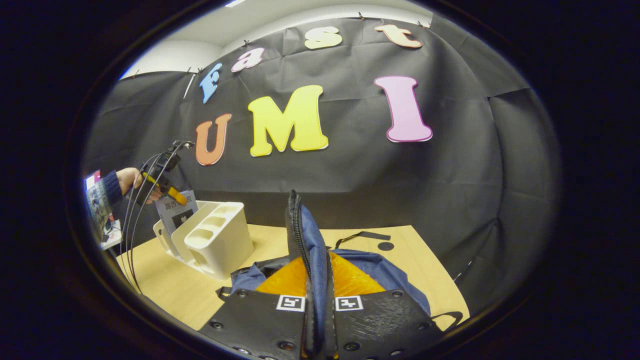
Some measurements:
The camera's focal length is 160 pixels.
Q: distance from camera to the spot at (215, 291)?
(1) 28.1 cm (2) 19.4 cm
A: 1
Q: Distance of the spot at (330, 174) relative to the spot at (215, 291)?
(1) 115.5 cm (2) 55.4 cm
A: 2
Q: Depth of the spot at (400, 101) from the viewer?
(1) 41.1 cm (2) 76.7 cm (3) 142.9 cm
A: 1
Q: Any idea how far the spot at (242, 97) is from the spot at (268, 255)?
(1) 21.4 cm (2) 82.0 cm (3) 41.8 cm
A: 2
